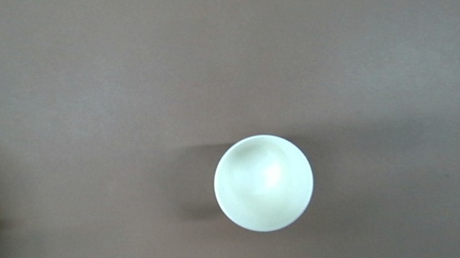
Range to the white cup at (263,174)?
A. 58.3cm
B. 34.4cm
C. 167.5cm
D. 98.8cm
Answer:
B. 34.4cm
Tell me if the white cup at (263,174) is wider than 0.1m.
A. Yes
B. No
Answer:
B. No
